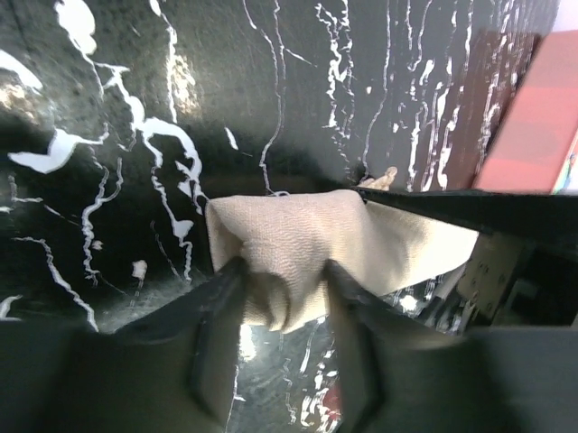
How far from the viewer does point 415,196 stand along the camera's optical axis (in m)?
0.172

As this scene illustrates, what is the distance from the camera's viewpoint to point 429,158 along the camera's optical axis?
306 millimetres

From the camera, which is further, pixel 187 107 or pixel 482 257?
pixel 482 257

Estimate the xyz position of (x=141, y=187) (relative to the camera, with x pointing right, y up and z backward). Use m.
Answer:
(-0.049, 0.011, -0.116)

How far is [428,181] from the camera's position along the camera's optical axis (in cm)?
32.1

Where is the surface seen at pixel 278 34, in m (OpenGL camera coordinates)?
(-0.005, 0.074, -0.140)

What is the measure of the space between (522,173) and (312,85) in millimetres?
369

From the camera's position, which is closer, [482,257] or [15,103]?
[15,103]

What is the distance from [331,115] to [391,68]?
64 mm

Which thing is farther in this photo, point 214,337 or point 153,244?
point 153,244

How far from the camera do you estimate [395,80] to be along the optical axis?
8.71 inches

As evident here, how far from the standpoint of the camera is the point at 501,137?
0.455 metres

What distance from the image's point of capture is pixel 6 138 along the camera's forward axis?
8.6 cm

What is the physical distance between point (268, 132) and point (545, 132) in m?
0.429

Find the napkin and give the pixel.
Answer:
[298, 239]

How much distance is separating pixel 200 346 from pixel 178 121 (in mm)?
79

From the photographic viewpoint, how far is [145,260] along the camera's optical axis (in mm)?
125

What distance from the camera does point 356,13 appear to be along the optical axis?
0.568ft
